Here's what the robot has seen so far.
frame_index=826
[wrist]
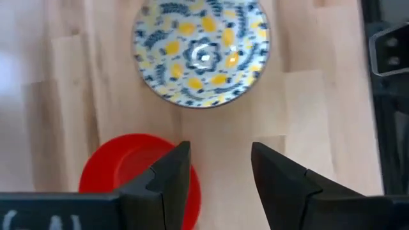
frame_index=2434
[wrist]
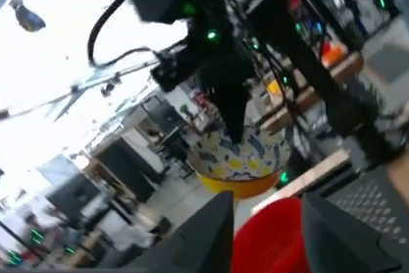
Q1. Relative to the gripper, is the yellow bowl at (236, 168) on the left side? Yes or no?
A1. Yes

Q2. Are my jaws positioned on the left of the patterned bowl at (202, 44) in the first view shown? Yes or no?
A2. No

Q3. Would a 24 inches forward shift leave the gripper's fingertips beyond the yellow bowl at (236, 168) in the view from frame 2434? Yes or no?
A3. Yes

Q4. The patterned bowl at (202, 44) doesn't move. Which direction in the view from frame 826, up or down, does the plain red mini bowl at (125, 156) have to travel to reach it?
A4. Up

